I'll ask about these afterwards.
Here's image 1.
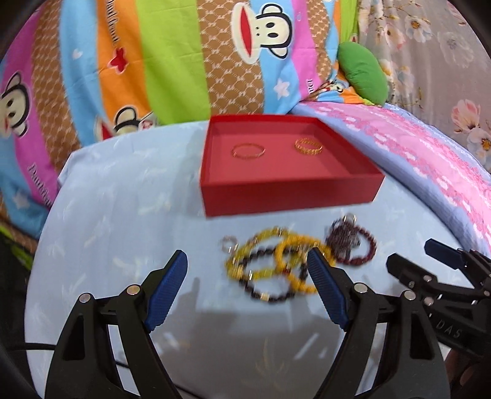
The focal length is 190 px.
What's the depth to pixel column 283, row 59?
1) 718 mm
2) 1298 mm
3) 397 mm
3)

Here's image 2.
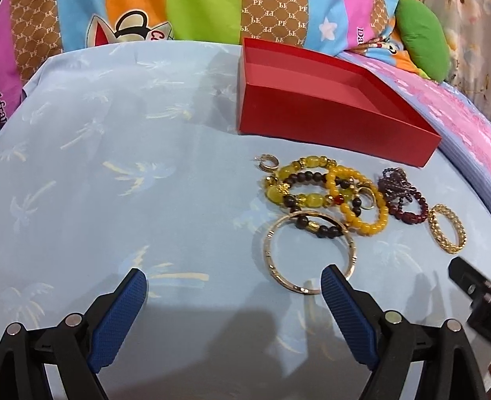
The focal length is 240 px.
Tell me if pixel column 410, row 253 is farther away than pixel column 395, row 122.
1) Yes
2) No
2)

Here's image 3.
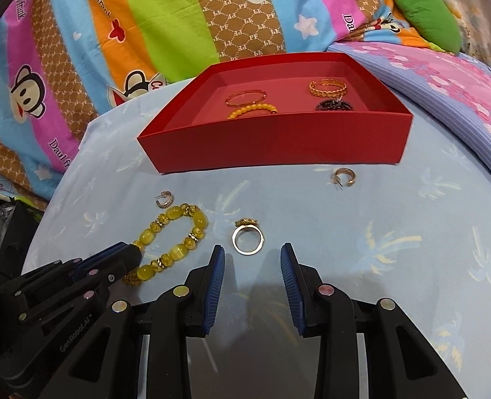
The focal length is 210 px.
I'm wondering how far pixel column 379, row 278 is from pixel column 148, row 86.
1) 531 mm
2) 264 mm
1)

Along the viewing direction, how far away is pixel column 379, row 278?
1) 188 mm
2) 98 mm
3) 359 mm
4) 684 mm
2)

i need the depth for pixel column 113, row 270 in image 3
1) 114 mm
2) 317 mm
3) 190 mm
1)

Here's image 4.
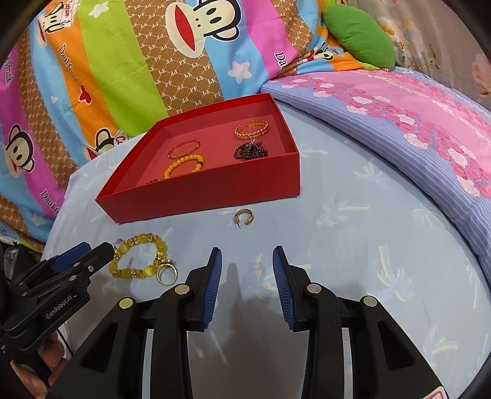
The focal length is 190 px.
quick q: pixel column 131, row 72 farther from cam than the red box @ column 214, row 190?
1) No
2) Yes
2)

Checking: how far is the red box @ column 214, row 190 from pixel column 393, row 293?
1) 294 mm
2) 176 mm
2)

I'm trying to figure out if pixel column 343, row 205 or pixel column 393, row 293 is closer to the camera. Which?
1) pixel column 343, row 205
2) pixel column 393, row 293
2)

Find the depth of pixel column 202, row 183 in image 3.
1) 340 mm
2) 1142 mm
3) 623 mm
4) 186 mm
4)

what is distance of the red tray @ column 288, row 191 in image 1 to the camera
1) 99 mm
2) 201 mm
2)

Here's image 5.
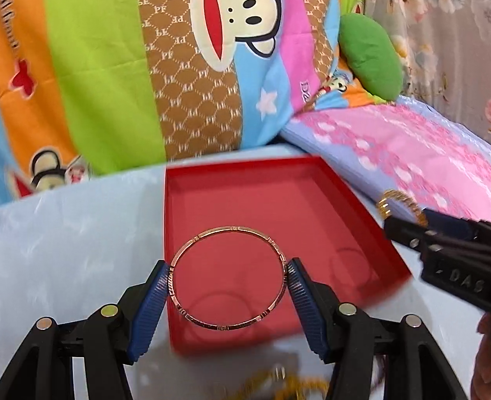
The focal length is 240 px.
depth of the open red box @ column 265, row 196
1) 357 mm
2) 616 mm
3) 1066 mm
1)

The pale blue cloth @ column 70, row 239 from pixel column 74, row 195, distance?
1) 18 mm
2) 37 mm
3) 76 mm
3)

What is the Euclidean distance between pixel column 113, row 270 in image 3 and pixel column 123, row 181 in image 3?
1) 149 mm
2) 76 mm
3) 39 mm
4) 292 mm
1)

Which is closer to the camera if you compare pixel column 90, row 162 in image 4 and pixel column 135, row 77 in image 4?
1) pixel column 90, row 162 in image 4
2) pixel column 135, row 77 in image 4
2)

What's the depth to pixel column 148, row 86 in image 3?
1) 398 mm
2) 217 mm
1)

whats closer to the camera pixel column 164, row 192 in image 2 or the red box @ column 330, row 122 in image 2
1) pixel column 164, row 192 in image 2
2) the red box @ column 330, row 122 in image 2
1)

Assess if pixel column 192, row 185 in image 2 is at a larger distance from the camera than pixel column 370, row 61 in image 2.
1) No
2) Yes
1)

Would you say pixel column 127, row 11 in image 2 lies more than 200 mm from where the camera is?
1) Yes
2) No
1)

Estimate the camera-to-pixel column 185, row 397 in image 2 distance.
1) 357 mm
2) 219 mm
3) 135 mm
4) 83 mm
4)

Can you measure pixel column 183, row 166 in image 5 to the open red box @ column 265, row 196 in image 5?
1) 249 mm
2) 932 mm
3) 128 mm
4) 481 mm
3)

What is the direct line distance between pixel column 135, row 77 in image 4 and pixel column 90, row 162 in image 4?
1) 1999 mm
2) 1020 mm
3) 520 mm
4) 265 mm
4)

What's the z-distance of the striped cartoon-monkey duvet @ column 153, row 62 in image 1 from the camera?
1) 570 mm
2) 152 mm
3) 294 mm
3)

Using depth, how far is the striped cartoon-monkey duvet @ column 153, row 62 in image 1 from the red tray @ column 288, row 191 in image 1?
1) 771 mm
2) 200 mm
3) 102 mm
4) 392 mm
4)

